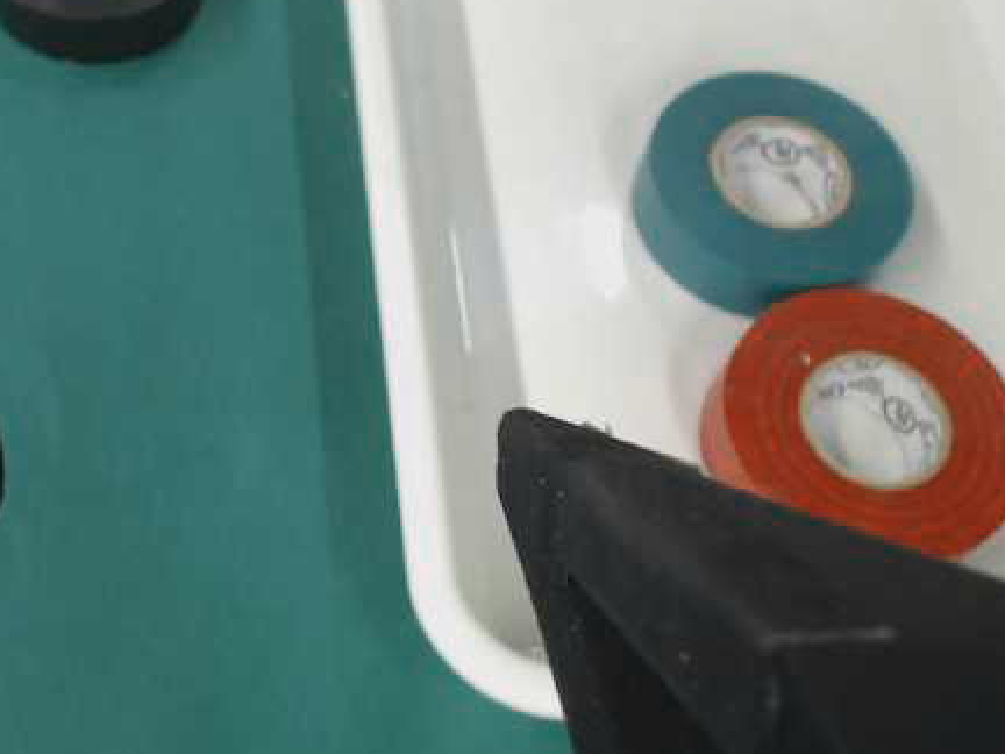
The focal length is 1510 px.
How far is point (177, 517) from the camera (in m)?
0.359
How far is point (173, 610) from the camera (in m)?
0.347
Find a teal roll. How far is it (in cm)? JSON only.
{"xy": [685, 215], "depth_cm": 39.2}
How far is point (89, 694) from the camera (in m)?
0.335
